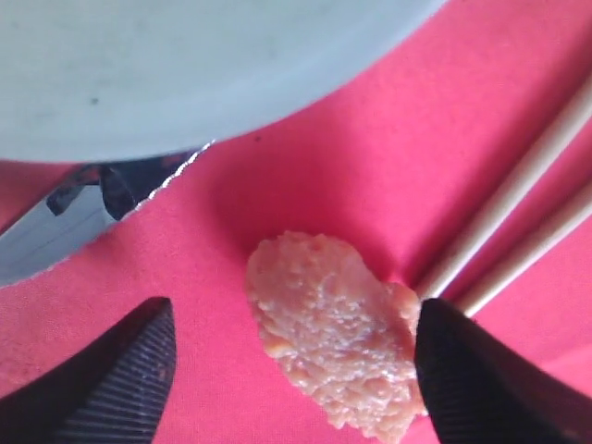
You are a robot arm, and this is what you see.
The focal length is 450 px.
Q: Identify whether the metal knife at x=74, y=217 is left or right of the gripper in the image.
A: left
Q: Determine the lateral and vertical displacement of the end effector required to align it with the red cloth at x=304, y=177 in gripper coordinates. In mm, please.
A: 1 mm to the right; 37 mm up
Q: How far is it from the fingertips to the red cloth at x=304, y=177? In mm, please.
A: 41 mm
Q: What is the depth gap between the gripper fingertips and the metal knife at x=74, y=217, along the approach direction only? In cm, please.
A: 0.8 cm
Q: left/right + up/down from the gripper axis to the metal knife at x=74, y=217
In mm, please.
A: 57 mm to the left; 29 mm up
